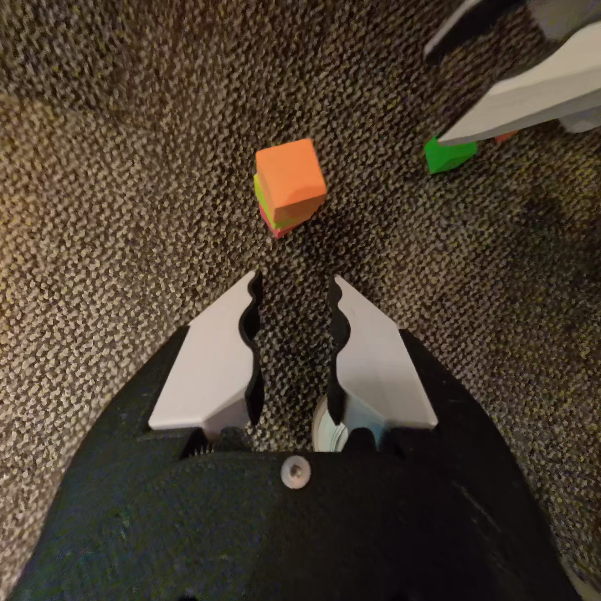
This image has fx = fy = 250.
Query: Give me the range from the camera to the surface at (510, 54). Tell me briefly.
Result: 22.8 centimeters.
Query: I'd like the distance from the camera to the surface at (209, 237). Tell me briefly.
Result: The depth is 20.7 centimeters.
Query: The surface at (508, 362) is how far from the camera? Tell me briefly.
Result: Roughly 23.3 centimeters.
Query: How far are the surface at (121, 44) and the surface at (510, 54) from each other? Tell me briefly.
Result: Best guess: 33.2 centimeters.
Query: From this vantage point, how far off is the surface at (421, 374)? Tell me briefly.
Result: Somewhere near 7.5 centimeters.
